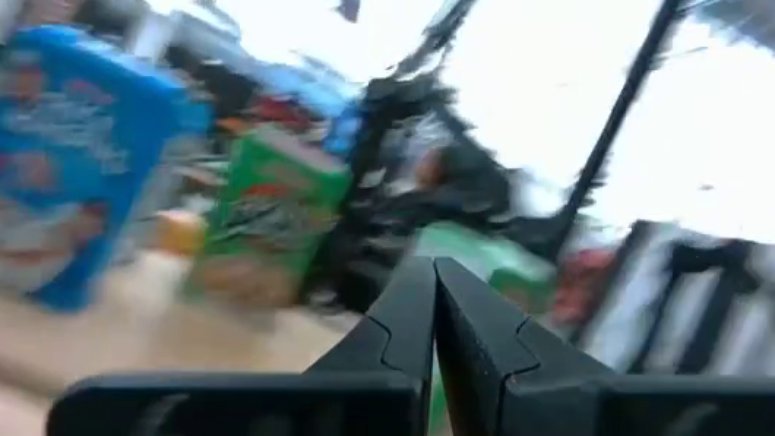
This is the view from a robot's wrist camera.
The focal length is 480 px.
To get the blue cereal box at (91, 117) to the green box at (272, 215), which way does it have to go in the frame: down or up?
down
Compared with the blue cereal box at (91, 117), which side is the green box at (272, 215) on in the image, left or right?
right
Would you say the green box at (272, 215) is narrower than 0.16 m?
yes
